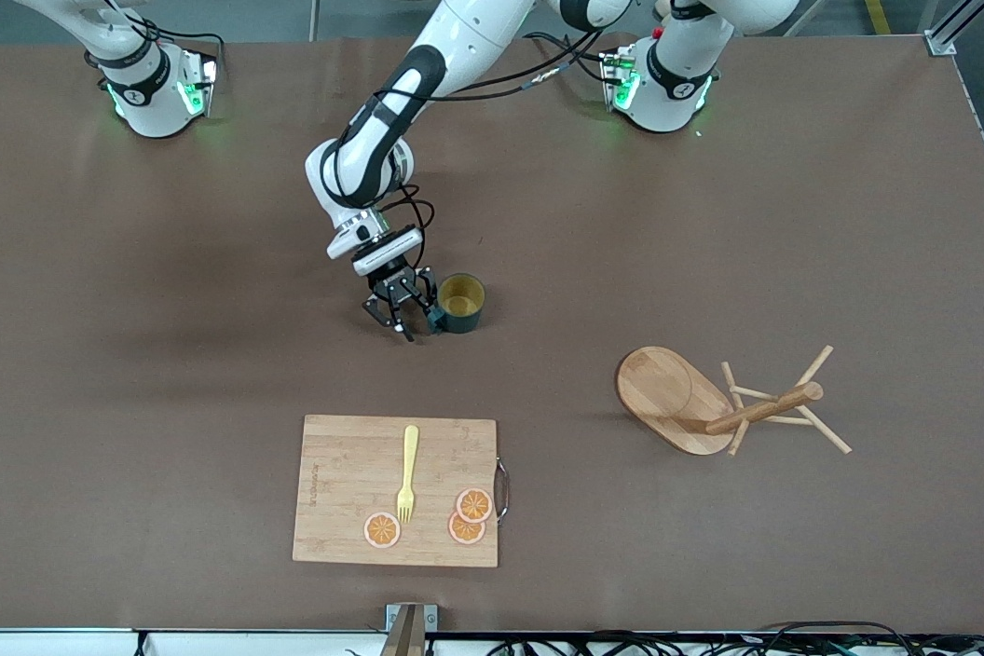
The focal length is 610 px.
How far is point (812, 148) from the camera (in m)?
1.258
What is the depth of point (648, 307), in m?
1.138
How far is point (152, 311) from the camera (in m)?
1.155
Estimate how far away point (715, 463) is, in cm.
104.0
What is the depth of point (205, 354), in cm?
112.4
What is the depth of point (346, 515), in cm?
100.4
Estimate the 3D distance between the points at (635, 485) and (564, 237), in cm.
47.5
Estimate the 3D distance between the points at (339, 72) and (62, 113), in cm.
60.1
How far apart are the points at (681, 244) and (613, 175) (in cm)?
19.3
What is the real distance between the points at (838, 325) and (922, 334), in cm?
14.5
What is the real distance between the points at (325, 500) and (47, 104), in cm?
105.0
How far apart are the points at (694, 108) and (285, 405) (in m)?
1.022
